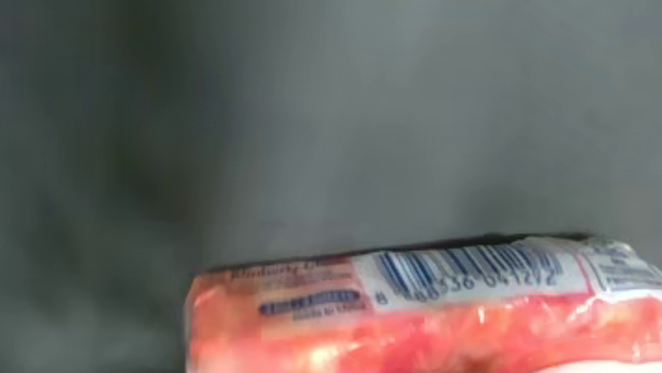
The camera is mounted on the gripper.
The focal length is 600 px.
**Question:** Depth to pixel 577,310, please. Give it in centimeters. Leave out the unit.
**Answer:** 8.8

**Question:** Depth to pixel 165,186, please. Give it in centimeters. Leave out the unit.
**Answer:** 8.9

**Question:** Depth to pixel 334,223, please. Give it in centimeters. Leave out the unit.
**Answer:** 9.7

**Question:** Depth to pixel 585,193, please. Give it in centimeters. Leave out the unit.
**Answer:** 10.2

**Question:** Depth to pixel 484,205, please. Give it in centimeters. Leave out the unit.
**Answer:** 10.0

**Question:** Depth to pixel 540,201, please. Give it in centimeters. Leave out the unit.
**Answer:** 10.1

